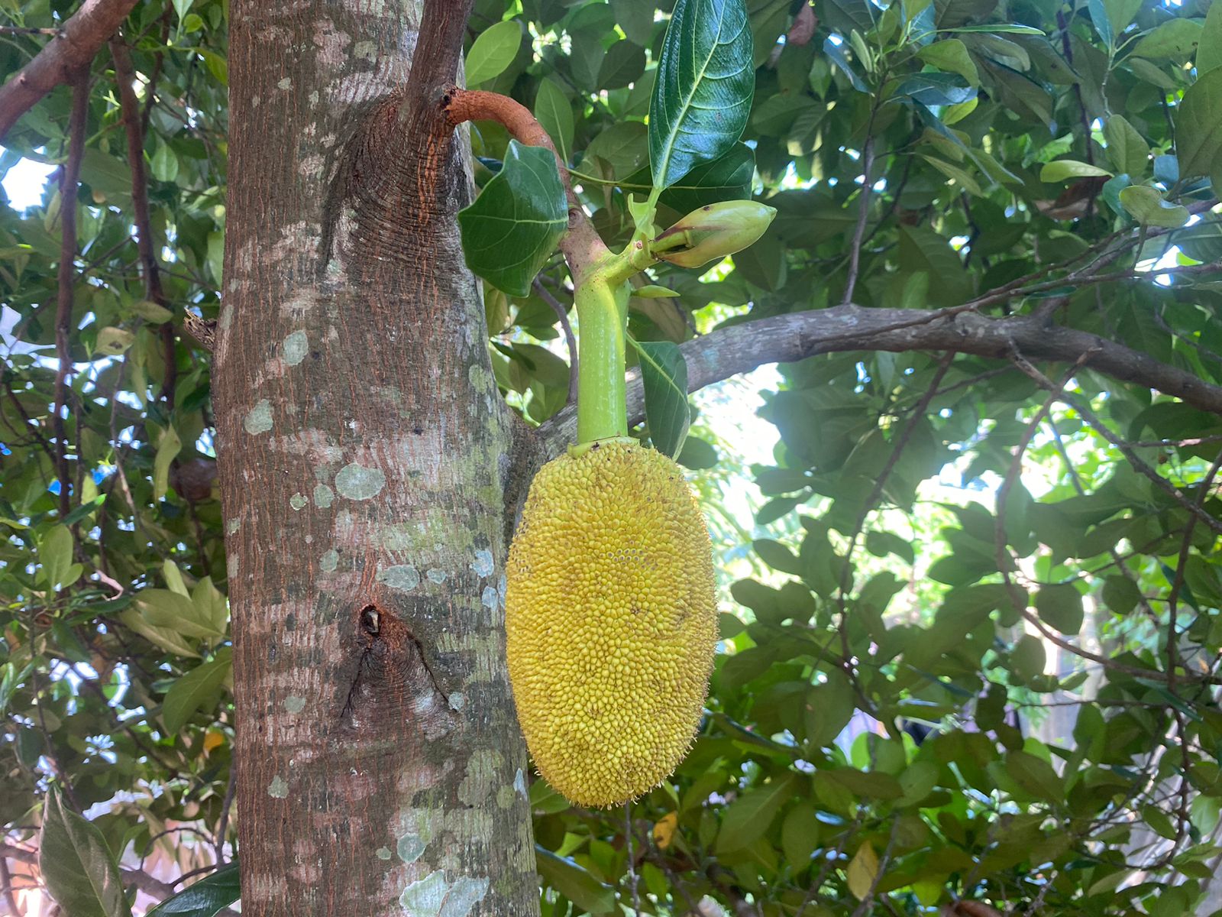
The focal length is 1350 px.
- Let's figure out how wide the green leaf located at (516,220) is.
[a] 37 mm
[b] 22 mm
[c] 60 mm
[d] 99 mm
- c
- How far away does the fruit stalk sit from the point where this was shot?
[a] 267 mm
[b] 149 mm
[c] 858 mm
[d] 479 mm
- c
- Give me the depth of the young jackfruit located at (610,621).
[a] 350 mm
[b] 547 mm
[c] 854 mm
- c
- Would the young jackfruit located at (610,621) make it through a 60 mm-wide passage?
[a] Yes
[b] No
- b
